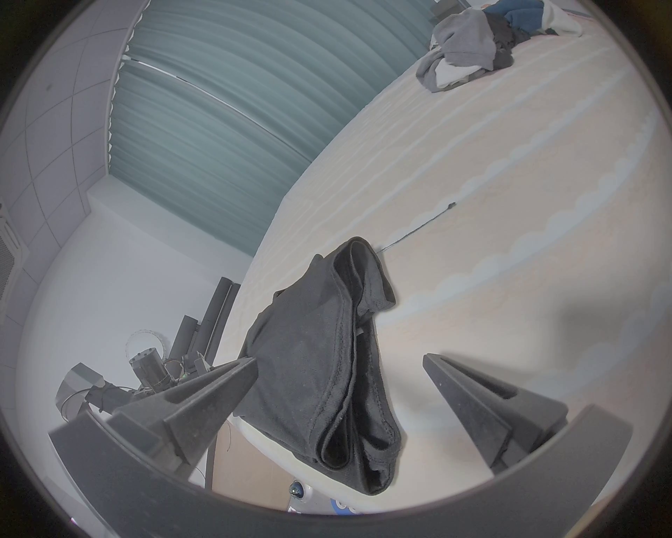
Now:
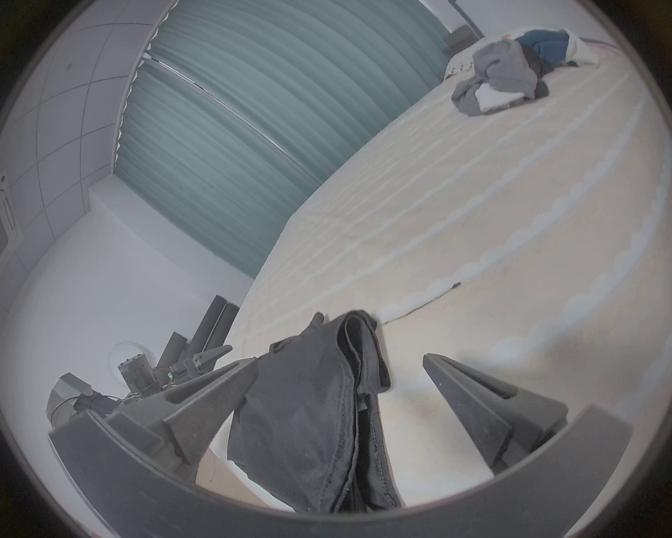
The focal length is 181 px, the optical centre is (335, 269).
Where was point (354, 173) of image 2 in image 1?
[334, 154]
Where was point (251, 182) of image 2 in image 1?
[245, 166]
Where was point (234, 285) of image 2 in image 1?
[237, 265]
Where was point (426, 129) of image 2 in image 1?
[395, 108]
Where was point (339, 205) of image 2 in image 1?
[317, 187]
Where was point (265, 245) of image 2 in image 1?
[264, 225]
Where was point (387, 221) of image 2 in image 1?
[340, 204]
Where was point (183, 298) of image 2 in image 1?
[190, 283]
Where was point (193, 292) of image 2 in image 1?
[200, 276]
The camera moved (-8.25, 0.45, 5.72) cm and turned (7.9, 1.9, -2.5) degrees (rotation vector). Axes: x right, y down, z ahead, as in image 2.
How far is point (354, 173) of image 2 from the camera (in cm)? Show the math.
In image 1: (334, 154)
Lens distortion: too large to triangulate
Estimated depth: about 67.4 cm
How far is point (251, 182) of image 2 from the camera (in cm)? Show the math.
In image 1: (245, 166)
Lens distortion: too large to triangulate
Estimated depth: about 153.3 cm
